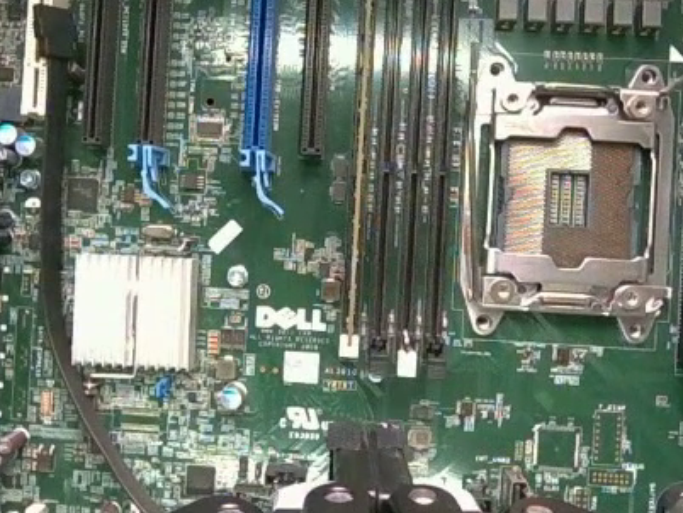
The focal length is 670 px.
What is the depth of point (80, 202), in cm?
25.5
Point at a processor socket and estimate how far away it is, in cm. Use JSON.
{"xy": [570, 160], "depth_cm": 24.5}
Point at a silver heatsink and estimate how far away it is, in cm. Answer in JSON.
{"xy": [135, 303], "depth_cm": 24.4}
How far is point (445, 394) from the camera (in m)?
0.249
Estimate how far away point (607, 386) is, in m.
0.246
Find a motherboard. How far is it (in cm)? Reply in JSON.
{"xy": [396, 169], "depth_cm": 24.9}
